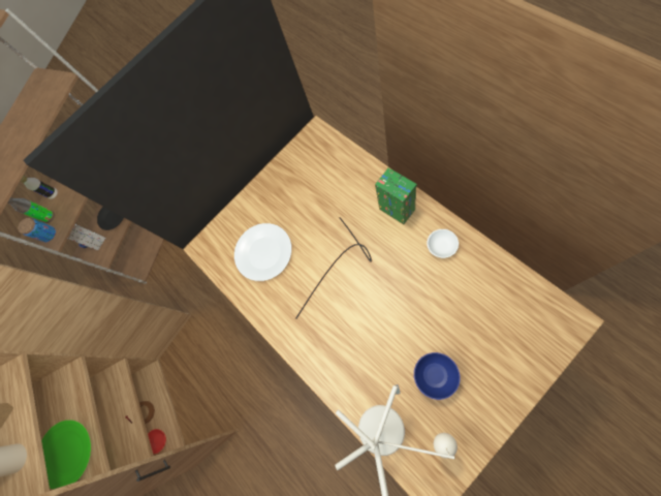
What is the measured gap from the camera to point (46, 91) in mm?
1588

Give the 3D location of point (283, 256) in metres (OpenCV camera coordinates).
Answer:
(-0.148, 0.028, 1.179)

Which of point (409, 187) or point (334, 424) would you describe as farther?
point (334, 424)

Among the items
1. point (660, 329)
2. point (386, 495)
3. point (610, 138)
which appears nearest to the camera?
point (386, 495)

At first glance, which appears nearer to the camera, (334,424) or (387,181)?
(387,181)

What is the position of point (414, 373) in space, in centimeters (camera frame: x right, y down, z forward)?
(21.7, 32.3, 96.6)

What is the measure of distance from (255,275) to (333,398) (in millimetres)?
431

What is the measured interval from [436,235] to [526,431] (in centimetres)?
115.0

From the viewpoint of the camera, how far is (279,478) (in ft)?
5.86

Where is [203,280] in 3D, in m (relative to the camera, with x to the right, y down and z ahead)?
(-0.737, 0.190, 2.186)

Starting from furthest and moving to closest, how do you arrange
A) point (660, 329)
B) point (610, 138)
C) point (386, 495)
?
point (660, 329) > point (610, 138) > point (386, 495)

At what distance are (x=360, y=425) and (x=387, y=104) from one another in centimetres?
126.7

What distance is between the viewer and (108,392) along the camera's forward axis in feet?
5.88

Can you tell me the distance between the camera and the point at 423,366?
1.00 m

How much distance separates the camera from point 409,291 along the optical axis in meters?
1.08

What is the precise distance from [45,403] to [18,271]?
0.70m

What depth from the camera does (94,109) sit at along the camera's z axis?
812mm

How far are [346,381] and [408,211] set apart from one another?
0.51 metres

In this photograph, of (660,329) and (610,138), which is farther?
(660,329)

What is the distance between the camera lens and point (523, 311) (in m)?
1.01

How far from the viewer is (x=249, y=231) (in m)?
1.22

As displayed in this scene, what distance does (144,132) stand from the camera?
93.2 cm

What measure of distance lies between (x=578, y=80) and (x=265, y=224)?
0.92 meters
